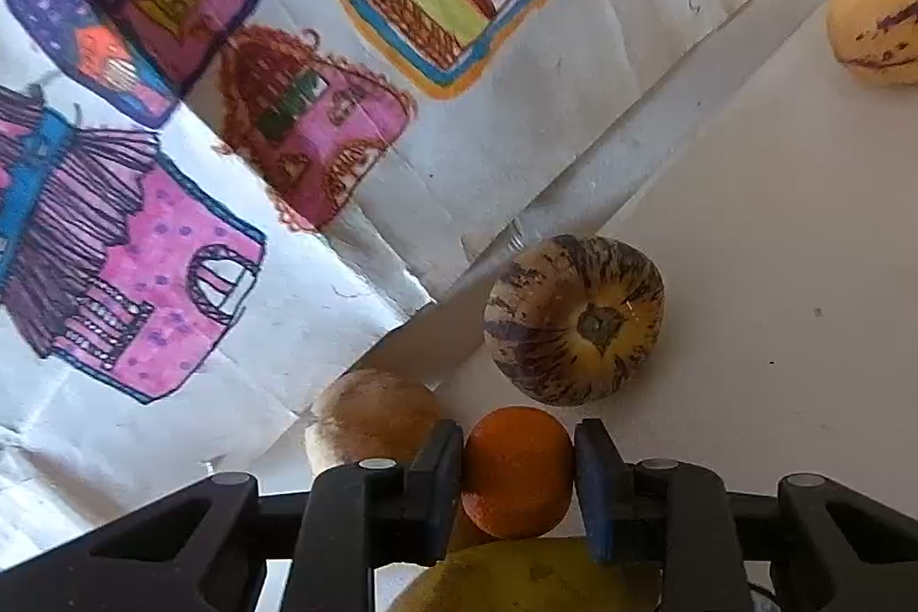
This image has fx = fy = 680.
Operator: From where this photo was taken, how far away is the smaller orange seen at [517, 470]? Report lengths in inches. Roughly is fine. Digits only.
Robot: 5
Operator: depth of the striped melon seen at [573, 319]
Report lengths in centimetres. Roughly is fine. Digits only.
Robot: 18
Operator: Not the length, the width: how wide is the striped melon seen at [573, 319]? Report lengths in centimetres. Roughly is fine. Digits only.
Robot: 5
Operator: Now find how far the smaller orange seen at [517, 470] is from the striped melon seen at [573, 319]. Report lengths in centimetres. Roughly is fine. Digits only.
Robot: 6
